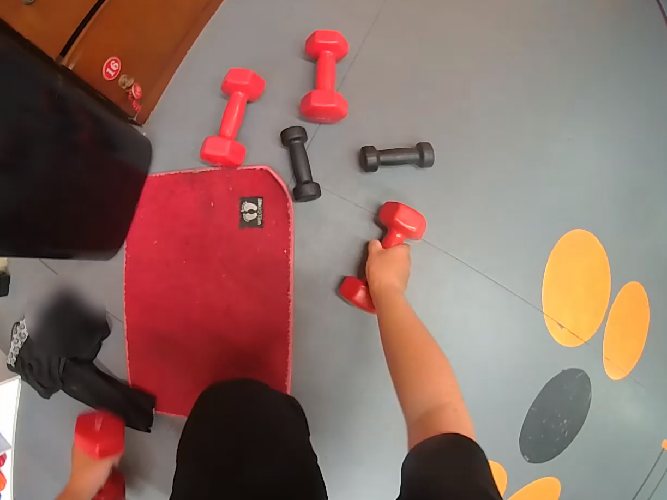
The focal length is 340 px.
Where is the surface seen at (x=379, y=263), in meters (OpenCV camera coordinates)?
(0.079, 0.024, 0.571)

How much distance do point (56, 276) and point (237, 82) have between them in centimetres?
65.9

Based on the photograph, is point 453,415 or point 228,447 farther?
point 228,447

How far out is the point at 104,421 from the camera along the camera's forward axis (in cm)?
37.5

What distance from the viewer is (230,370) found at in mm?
637

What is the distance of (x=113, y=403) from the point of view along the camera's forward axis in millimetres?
604

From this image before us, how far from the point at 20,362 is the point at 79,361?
0.661 feet

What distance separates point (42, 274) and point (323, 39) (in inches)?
35.58

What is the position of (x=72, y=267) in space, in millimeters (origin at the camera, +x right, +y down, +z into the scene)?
(-631, 42, 637)

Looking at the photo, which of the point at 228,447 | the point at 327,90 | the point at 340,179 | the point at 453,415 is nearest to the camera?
the point at 453,415

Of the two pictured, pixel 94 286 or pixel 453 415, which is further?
pixel 94 286

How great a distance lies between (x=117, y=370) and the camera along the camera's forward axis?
2.081 feet

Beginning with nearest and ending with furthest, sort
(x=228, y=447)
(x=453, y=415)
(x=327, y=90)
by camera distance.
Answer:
(x=453, y=415) → (x=228, y=447) → (x=327, y=90)

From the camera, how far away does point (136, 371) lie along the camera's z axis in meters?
0.63

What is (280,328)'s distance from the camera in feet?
2.13

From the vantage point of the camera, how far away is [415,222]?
60.8 cm

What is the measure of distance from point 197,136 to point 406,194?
46.4 cm

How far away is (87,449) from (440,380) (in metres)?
0.51

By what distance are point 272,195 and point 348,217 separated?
158mm

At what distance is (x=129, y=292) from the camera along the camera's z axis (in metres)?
0.63

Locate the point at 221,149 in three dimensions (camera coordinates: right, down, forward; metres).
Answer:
(-0.206, -0.190, 0.584)

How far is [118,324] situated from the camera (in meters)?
0.63
